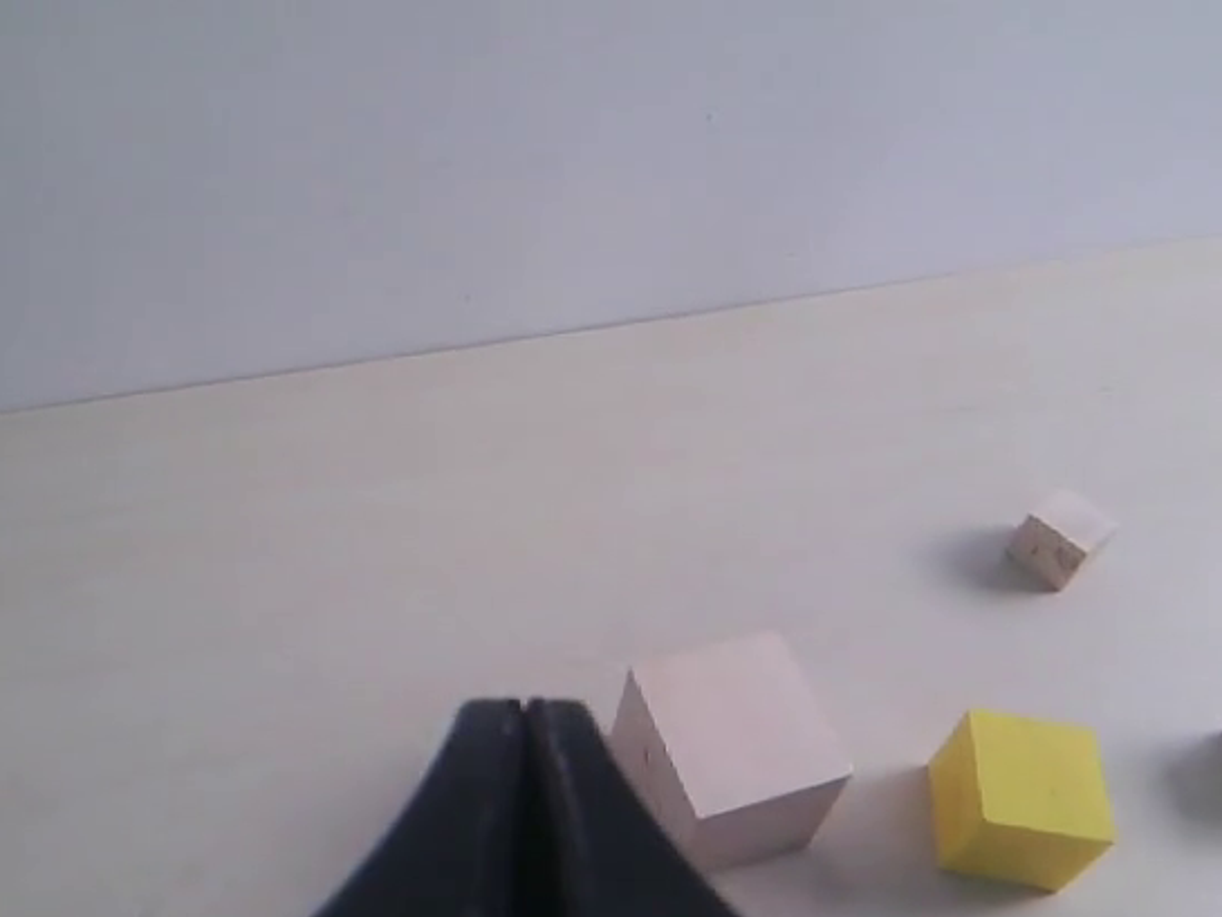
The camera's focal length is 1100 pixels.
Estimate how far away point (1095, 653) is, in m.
0.647
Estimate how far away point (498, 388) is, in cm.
76.1
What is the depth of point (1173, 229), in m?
0.919
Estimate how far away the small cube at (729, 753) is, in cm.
54.3
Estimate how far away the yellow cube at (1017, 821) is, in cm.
53.3
